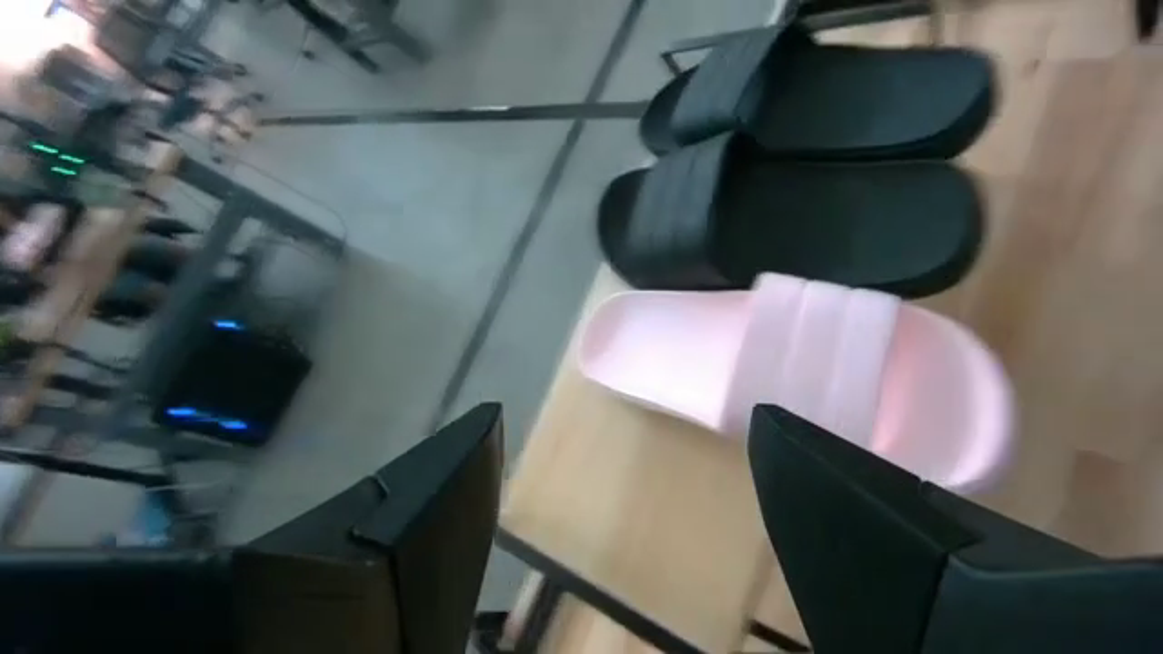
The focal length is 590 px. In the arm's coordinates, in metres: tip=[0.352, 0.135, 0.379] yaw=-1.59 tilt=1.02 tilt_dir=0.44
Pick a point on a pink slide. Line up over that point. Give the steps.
Pink slide: at (820, 371)
Going straight down, the gripper lands at: (949, 601)
Gap right in the image ≈ -0.007 m
Gap up in the image ≈ 0.092 m
Image right, in the arm's axes = (cos(yaw), sin(yaw)) = (cos(-1.59), sin(-1.59)) = (-0.019, -1.000)
Image up, in the arm's axes = (-sin(yaw), cos(yaw)) = (1.000, -0.019)
Move = gap right × image right + gap up × image up = -0.007 × (-0.019, -1.000) + 0.092 × (1.000, -0.019) = (0.092, 0.005) m
Goal = tip + move = (0.352, 0.135) + (0.092, 0.005) = (0.444, 0.140) m
Length of the move = √(0.092² + 0.005²) = 0.092 m
Already lined up (within 0.02 m)? 0.092 ≥ 0.02, so no
